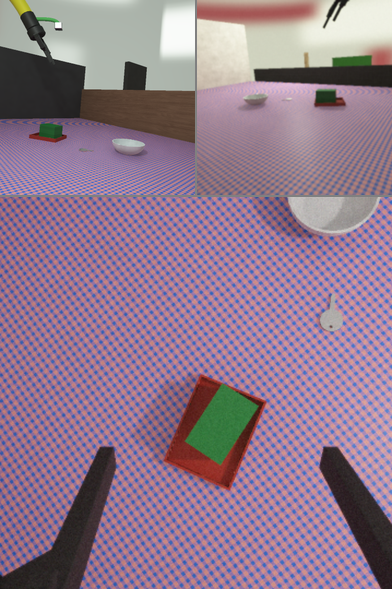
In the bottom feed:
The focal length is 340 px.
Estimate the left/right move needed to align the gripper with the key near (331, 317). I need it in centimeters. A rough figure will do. right by 16 centimeters
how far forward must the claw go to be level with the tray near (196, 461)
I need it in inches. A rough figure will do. 9 inches
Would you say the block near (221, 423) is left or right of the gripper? right
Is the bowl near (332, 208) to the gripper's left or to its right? right
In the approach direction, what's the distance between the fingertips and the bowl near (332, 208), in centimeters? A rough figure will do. 39 centimeters
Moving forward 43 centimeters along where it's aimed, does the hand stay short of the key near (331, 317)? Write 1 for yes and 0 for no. 0
